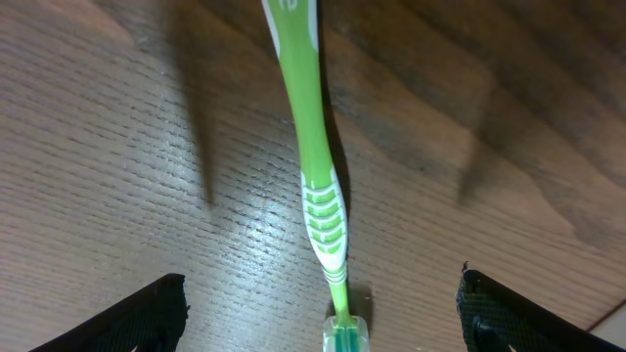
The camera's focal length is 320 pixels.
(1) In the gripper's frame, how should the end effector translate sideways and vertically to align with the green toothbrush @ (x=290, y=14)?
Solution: The gripper should go 0.5 centimetres to the left and 7.4 centimetres up.
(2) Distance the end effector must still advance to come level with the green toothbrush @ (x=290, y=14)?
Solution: Estimated 1.3 centimetres.
